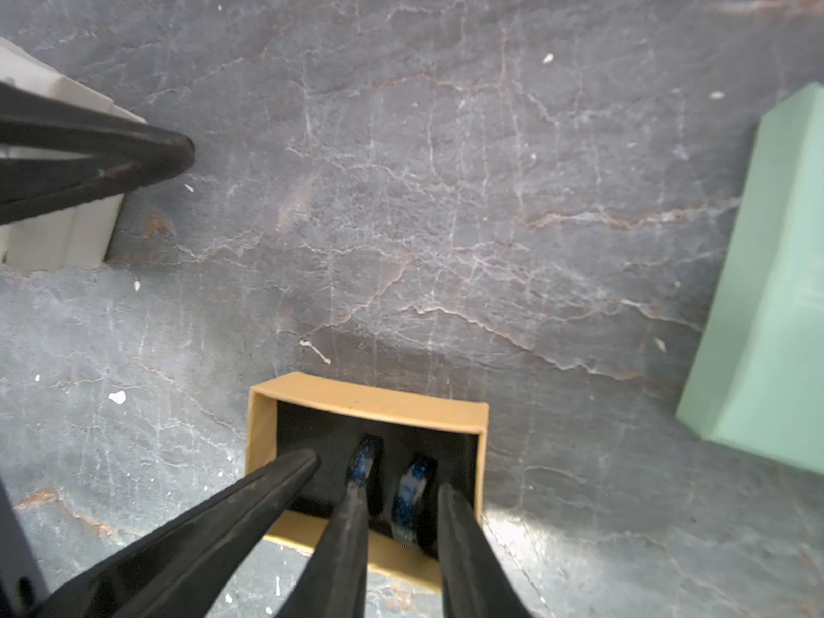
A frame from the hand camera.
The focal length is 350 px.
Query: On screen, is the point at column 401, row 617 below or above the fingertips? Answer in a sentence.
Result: The point at column 401, row 617 appears below the fingertips in the picture.
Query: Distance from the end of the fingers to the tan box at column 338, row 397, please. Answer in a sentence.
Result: The gap between the jaw tips and the tan box at column 338, row 397 is about 3.8 centimeters.
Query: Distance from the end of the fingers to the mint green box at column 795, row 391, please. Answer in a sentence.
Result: The gap between the jaw tips and the mint green box at column 795, row 391 is about 9.7 centimeters.
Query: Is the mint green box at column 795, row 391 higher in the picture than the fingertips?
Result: Yes.
